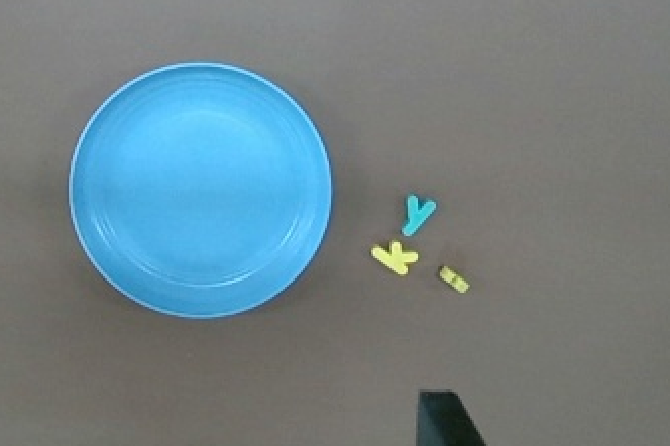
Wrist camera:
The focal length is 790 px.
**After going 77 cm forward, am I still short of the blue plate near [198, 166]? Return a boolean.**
false

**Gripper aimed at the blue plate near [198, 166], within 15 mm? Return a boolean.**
false

